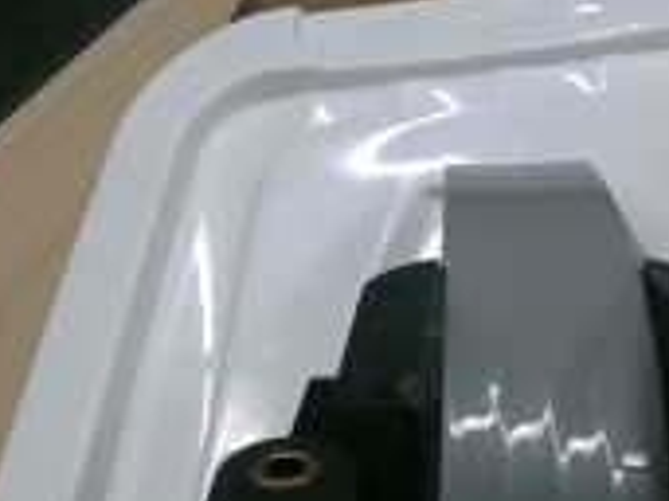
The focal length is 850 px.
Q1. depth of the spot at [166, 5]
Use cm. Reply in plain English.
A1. Close to 57.3 cm.

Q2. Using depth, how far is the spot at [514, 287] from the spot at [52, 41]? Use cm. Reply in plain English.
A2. Estimated: 203.3 cm.

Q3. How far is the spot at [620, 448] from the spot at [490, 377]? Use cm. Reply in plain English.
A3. I get 1.6 cm.

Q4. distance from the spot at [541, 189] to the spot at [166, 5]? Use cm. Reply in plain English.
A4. Looks like 48.6 cm.

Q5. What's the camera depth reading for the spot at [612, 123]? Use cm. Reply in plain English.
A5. Roughly 17.5 cm.

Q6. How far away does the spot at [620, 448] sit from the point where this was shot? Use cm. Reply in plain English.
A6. The camera is 8.6 cm from the spot at [620, 448].

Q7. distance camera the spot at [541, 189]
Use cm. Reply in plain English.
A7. It's about 13.1 cm away.

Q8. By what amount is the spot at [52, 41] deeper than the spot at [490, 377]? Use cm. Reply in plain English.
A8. The spot at [52, 41] is farther by 189.1 cm.

